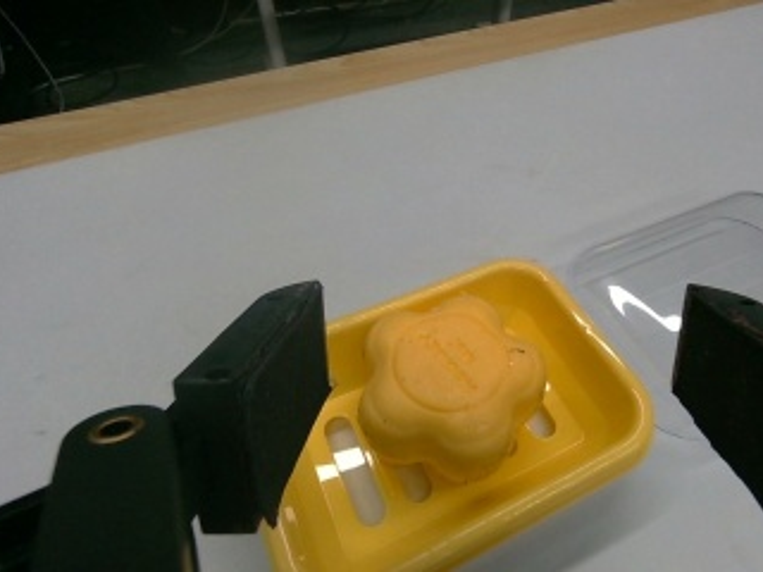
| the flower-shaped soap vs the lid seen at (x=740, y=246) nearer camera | the flower-shaped soap |
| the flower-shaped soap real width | 56 mm |
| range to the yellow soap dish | 177 mm |
